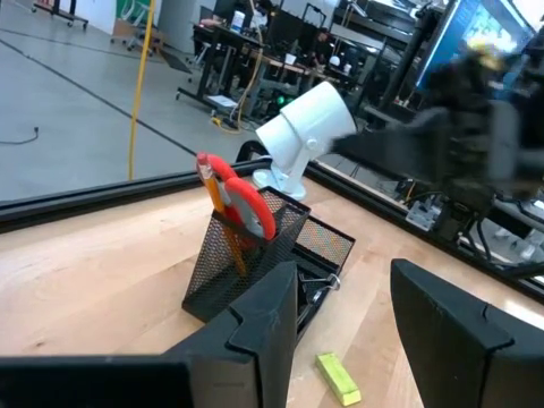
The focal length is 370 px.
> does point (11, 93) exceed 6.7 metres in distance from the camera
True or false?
False.
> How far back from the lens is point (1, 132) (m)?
I'd say 2.219 metres.
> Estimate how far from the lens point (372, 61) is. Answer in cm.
401.4 centimetres, roughly.
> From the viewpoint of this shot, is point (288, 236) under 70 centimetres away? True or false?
True.
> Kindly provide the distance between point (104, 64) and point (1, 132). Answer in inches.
Around 93.0 inches.
